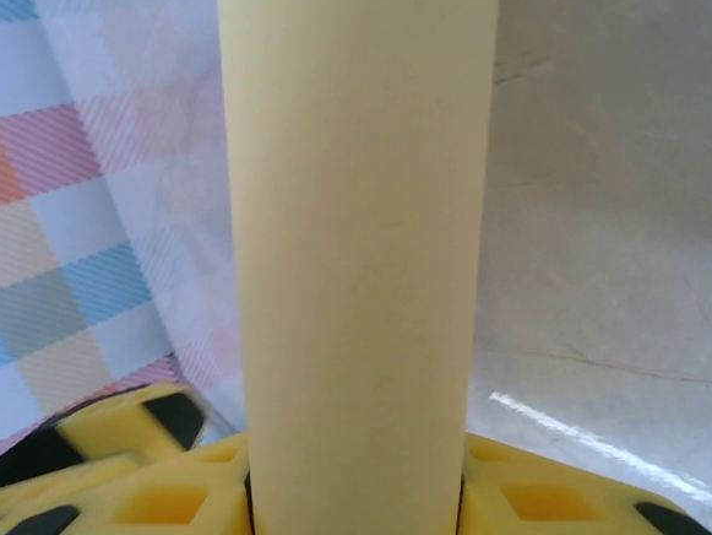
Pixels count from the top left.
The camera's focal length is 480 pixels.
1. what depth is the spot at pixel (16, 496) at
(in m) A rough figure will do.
About 0.14 meters.
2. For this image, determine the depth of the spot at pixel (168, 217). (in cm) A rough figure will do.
About 40 centimeters.
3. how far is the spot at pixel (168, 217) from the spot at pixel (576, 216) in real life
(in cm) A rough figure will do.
About 35 centimeters.
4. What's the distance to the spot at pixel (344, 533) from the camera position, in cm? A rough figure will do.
About 6 centimeters.
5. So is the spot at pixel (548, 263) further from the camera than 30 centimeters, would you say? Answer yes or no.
No.
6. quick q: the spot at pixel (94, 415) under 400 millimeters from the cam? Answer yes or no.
Yes.
